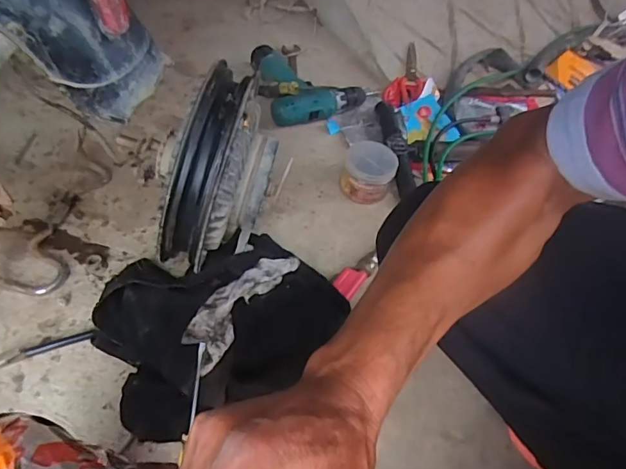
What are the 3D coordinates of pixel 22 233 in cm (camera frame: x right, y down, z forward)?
(-41.9, -0.1, 69.1)

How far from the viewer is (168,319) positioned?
1.879 ft

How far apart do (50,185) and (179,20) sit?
0.525m

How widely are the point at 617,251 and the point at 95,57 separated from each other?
46.9 cm

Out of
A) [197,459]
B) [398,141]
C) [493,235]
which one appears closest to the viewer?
[197,459]

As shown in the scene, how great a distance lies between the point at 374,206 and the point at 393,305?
1.716 feet

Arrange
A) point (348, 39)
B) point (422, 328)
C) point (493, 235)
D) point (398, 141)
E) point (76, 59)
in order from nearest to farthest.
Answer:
point (422, 328) < point (493, 235) < point (76, 59) < point (398, 141) < point (348, 39)

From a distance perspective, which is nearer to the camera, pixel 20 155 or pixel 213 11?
pixel 20 155

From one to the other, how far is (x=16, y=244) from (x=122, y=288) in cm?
23.3

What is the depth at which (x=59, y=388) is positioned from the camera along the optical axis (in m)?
0.570

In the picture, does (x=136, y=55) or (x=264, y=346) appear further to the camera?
(x=264, y=346)

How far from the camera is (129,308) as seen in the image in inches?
22.45

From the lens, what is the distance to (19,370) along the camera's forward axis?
0.576 m

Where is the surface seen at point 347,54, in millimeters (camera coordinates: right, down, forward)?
(73, -385, 1027)

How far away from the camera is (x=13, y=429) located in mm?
280

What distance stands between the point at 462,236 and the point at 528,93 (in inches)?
34.48

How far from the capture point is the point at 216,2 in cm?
114.5

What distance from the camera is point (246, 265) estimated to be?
668 mm

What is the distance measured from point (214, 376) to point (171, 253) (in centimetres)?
15.7

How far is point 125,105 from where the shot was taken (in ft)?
1.425

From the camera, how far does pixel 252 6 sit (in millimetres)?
1139

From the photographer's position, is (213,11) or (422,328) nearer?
(422,328)

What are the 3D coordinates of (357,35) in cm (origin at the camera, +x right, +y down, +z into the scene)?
(9.5, -43.2, 104.7)
